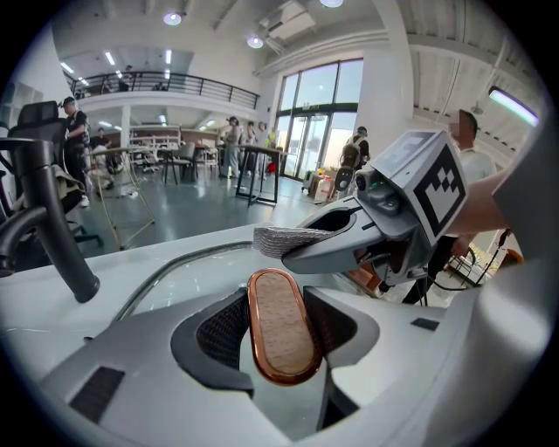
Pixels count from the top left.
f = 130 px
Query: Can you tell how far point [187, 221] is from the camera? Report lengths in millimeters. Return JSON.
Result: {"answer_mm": 1110}
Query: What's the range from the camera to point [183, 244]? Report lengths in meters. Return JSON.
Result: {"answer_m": 0.187}
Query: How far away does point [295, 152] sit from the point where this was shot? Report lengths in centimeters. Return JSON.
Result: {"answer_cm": 438.0}
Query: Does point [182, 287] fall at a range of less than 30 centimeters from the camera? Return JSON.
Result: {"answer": true}
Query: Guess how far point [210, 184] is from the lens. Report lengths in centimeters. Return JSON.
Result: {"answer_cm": 231.3}
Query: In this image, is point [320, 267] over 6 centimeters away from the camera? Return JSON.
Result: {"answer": true}
